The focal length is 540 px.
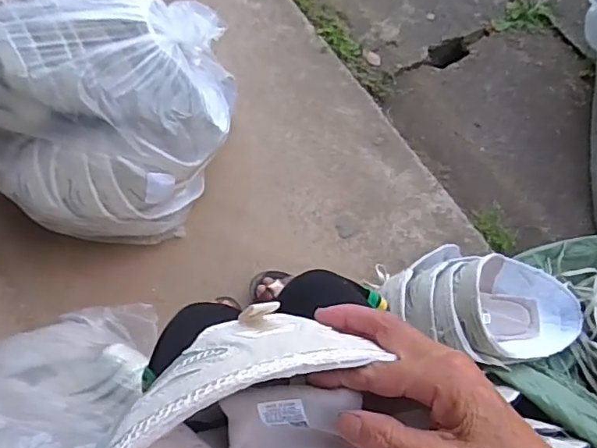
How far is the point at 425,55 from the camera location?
1102mm

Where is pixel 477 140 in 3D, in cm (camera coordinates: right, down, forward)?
(32.0, -14.0, 99.0)

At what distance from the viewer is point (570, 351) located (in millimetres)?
715

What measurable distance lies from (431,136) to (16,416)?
2.565 feet

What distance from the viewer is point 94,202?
2.613 ft

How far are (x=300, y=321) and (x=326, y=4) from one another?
99.5cm

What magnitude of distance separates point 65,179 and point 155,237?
15.5 cm

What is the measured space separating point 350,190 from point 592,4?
54.6 centimetres

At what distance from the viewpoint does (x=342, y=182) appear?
939mm

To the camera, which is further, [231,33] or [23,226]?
[231,33]

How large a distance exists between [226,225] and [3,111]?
34.2 cm

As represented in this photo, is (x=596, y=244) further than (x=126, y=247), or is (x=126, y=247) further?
(x=126, y=247)

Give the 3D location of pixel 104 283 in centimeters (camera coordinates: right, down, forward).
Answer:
(-30.8, 10.0, 87.4)

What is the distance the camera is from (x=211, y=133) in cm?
83.2

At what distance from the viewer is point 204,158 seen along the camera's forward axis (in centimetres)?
83.3

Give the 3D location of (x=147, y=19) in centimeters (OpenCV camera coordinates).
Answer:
(-20.1, -26.6, 79.5)

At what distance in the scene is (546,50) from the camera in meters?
1.07

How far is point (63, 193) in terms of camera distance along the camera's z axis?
788mm

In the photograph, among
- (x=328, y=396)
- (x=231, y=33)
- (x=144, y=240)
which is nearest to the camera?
(x=328, y=396)

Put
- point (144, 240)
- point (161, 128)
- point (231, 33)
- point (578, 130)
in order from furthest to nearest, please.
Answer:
point (231, 33) > point (578, 130) > point (144, 240) > point (161, 128)

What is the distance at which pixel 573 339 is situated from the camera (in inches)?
28.27

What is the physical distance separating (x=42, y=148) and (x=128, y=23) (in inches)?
8.26

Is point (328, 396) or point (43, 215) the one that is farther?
point (43, 215)
